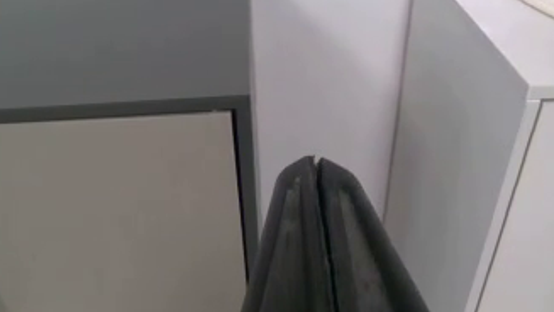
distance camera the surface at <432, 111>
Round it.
21 inches
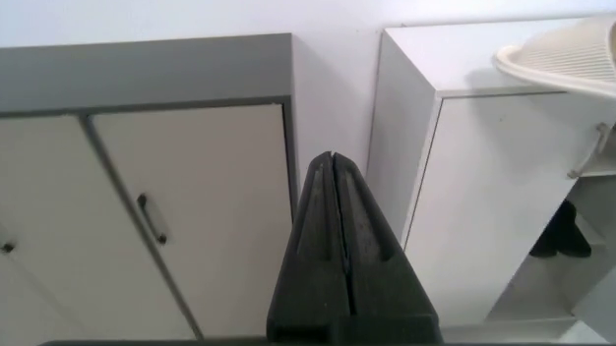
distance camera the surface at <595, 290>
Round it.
28 inches
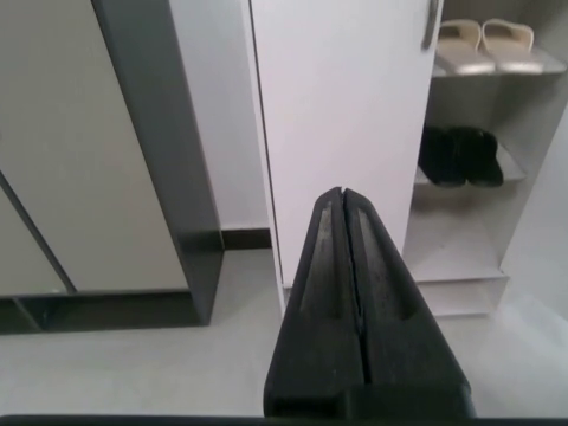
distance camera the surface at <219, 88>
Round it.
33 inches
